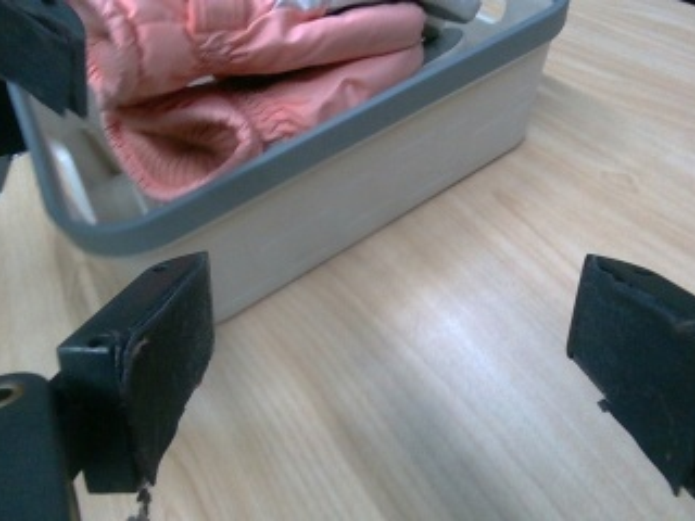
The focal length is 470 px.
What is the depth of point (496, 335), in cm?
21.8
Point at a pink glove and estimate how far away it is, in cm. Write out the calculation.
Position in the image: (183, 137)
Opposite edges: (121, 160), (407, 76)
Apparent size = √((407 - 121)² + (160 - 76)²) = 298 px
True size ≈ 14.0 cm
Depth = focal length · true size / apparent size = 470 · 14.0 / 298 = 22.1 cm
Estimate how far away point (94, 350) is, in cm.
6.1
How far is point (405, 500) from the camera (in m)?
0.182
